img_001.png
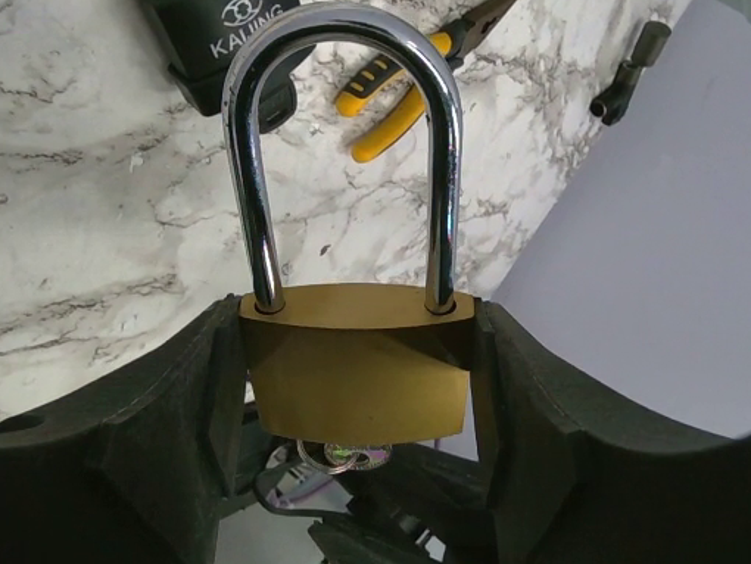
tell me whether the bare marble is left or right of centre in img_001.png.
left
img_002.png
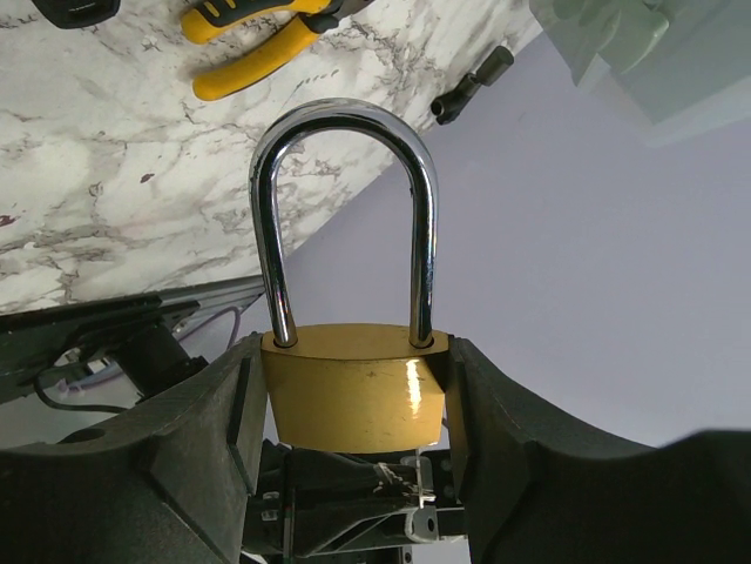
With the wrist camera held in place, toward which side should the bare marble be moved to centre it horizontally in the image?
right
